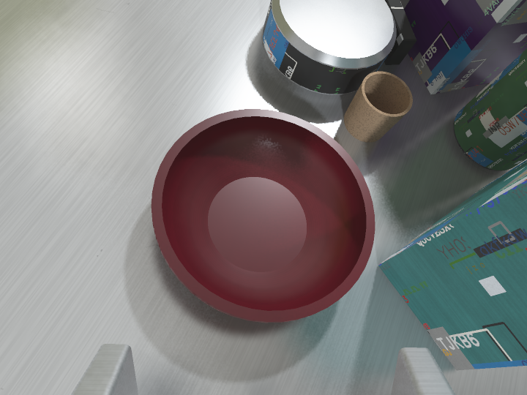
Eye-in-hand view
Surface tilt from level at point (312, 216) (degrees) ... 23
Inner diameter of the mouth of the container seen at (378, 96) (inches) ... 1.2
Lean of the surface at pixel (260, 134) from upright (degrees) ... 35
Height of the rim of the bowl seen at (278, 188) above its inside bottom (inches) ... 1.0
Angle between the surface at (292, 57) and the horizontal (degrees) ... 90
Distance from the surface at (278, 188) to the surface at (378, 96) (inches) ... 3.8
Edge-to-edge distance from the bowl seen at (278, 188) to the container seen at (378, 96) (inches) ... 1.3
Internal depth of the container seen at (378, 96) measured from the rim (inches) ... 1.2
